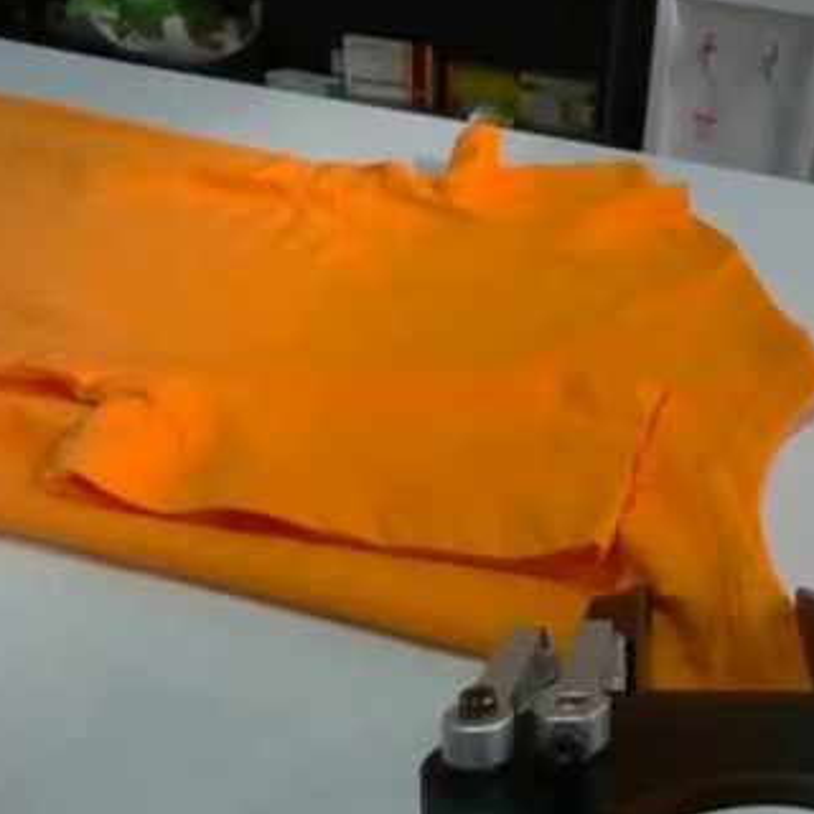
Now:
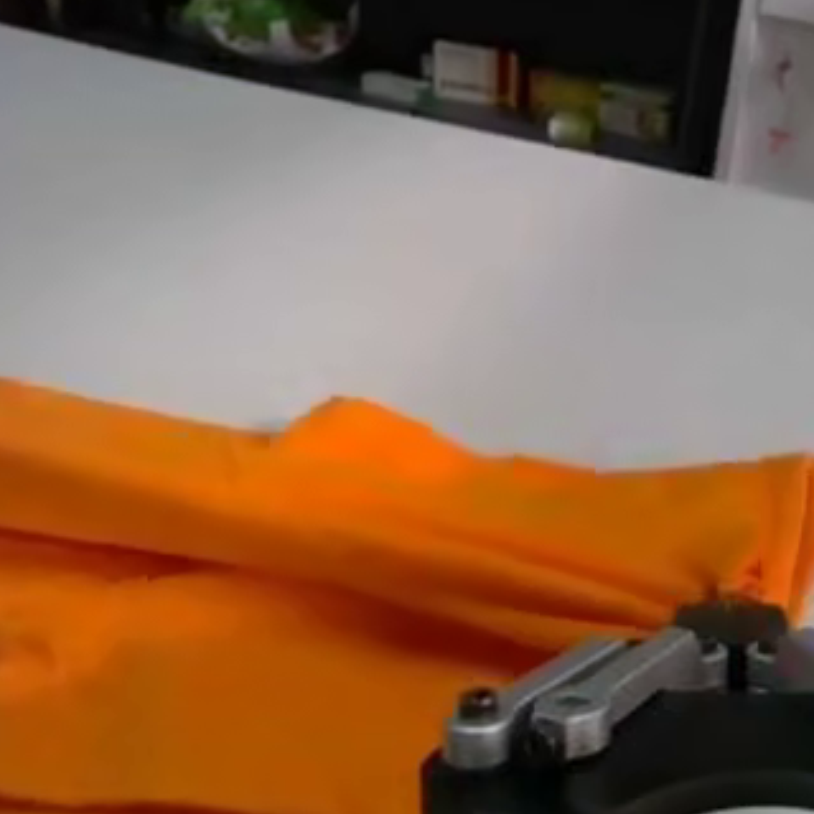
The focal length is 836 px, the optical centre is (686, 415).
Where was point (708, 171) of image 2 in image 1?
[637, 149]
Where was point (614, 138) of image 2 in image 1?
[538, 128]
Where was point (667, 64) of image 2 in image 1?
[589, 53]
